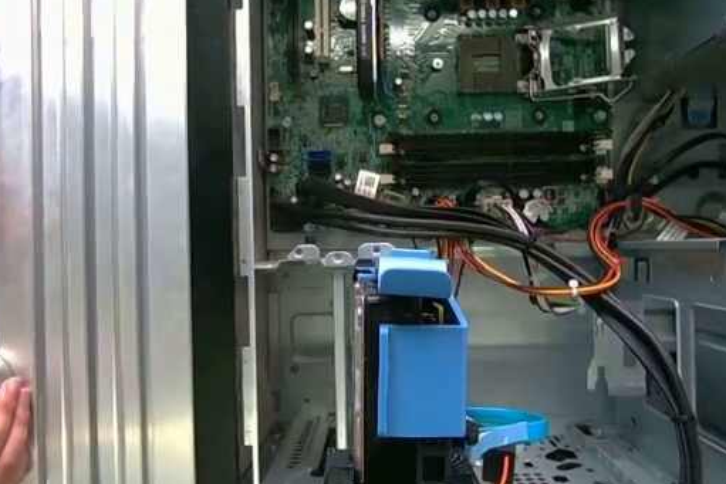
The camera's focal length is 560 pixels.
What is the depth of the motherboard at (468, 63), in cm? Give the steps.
True size ~ 24.8 cm
Edge pixels: (266, 63), (625, 63)
Size in the image = 625 - 266 = 359 px
Distance = focal length * true size / size in the image = 560 * 24.8 / 359 = 38.7 cm
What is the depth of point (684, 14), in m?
0.312
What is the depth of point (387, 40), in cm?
39.8
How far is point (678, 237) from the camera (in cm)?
35.7
